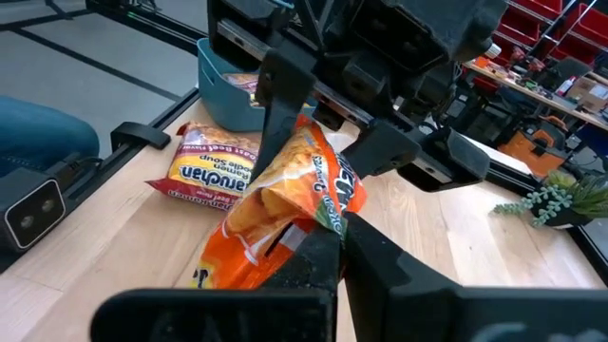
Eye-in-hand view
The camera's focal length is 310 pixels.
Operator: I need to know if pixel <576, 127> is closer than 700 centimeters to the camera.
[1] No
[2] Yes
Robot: 2
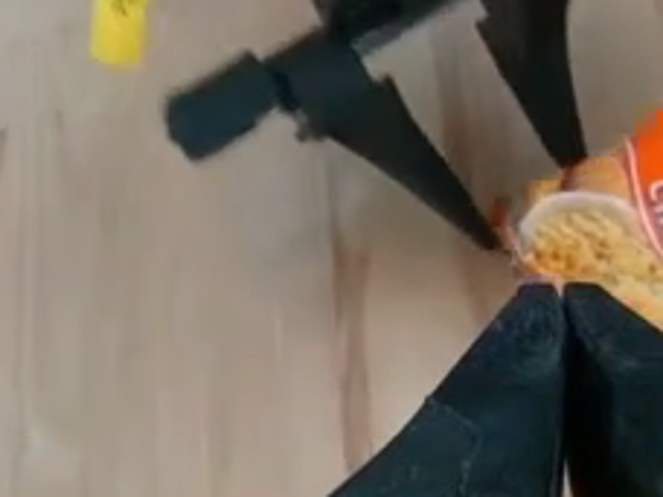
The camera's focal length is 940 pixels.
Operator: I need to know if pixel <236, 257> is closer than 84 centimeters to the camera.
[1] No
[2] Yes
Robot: 2
